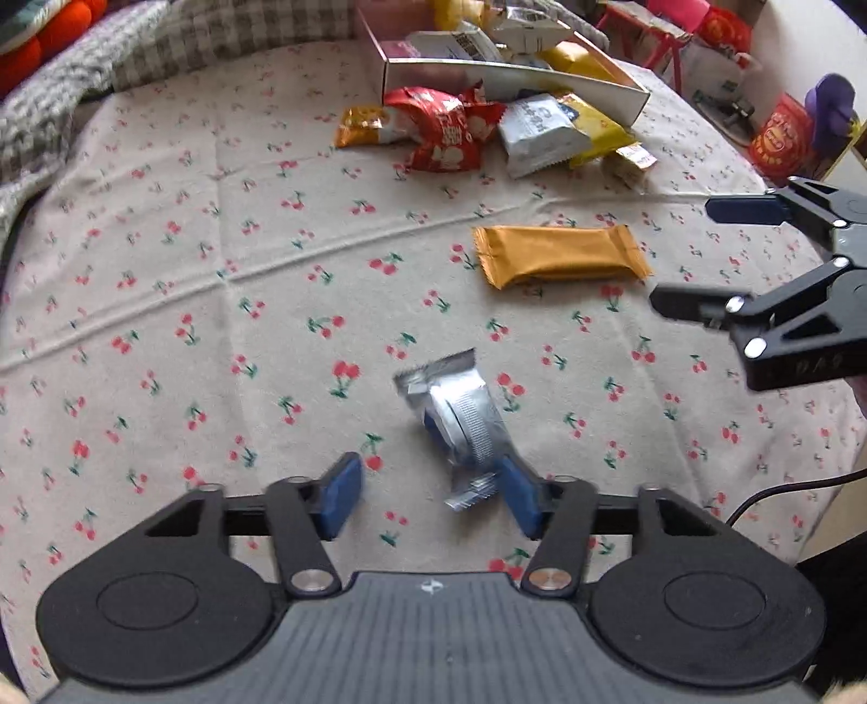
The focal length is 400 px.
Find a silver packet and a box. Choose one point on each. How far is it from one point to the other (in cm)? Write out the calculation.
Silver packet: pixel (447, 392), depth ≈ 14.9 cm
Box: pixel (422, 72), depth ≈ 23.6 cm
Difference in the image plane ≈ 22.4 cm
Depth difference = 23.6 − 14.9 = 8.7 cm
Distance = √(difference in the image plane² + depth difference²) = √(22.4² + 8.7²) = 24.0 cm
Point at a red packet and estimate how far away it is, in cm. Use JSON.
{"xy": [447, 148], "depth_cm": 22.4}
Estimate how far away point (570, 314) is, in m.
0.206
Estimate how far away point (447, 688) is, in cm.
3.8
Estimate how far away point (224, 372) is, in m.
0.174
